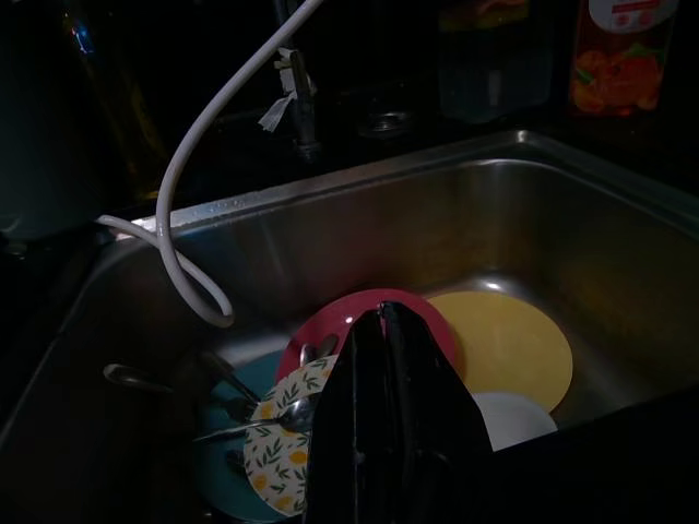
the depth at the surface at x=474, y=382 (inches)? 19.0
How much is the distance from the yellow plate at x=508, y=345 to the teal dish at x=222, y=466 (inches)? 13.3
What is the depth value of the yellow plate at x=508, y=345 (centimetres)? 51.2
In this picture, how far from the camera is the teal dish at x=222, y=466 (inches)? 17.6
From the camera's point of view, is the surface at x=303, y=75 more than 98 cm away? no
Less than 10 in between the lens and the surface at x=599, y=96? no
